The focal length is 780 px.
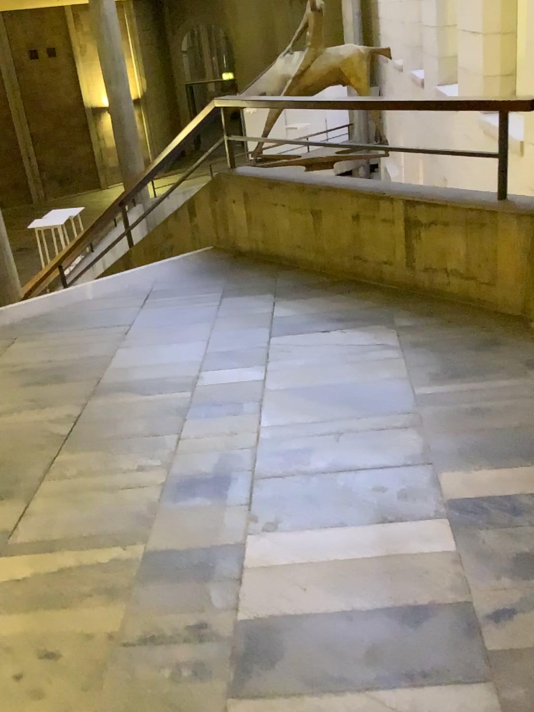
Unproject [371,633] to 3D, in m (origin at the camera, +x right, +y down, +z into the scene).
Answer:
(0.26, 0.68, 1.88)

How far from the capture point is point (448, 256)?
12.5 feet

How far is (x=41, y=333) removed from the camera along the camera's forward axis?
421cm

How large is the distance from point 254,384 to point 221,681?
1.60 metres

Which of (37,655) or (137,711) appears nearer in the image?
(137,711)

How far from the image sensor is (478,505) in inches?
90.7

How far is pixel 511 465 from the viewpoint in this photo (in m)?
2.47

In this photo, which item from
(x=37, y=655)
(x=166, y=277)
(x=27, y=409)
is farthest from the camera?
(x=166, y=277)

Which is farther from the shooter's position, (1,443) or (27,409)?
(27,409)

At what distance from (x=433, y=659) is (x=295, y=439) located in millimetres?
1136

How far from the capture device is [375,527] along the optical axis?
227 centimetres

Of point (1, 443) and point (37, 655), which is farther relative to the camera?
point (1, 443)

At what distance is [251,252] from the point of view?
4.97 meters

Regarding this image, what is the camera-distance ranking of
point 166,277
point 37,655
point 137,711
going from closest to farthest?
point 137,711
point 37,655
point 166,277

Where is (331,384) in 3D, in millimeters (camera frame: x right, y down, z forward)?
(264, 116, 3181)

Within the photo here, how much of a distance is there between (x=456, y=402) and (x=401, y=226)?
54.5 inches

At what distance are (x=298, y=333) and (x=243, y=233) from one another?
1.46m

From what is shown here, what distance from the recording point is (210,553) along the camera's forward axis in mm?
2251

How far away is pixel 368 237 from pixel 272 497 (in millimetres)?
2120

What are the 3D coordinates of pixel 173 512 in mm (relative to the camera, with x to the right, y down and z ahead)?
(-294, 495, 2466)

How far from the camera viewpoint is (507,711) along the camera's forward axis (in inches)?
63.7

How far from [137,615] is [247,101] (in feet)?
11.9

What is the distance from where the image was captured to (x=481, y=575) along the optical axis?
2.02 metres
